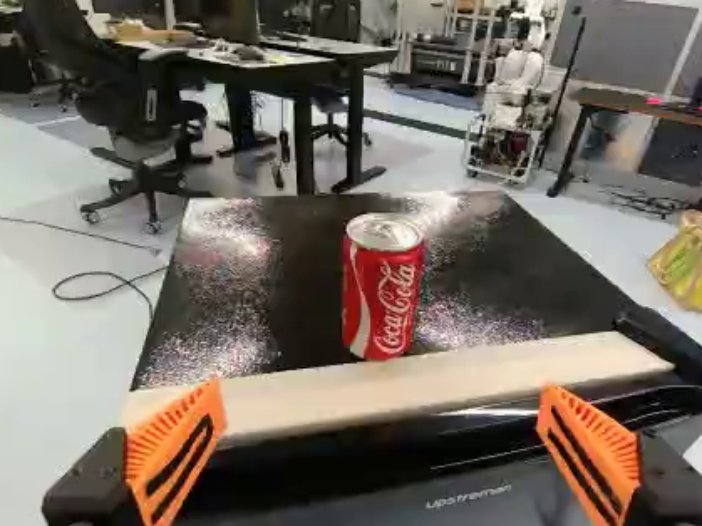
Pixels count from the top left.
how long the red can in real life ~11.2 cm.
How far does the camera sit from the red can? ~28.0 cm.
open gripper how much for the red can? ~5.7 cm.
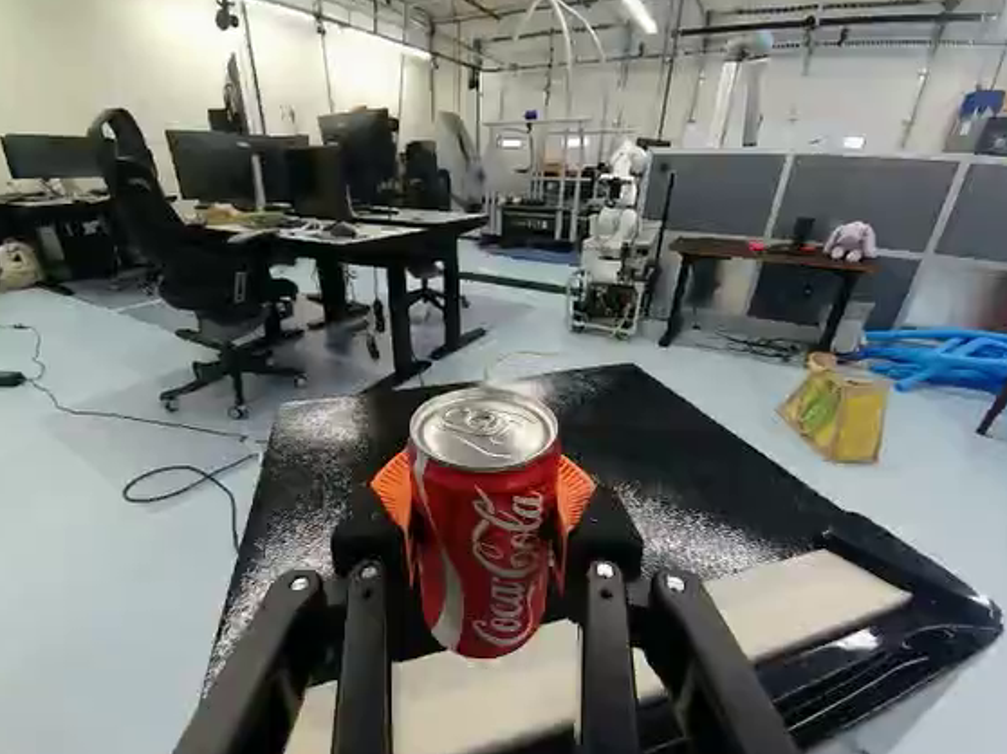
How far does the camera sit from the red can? ~15.4 cm.
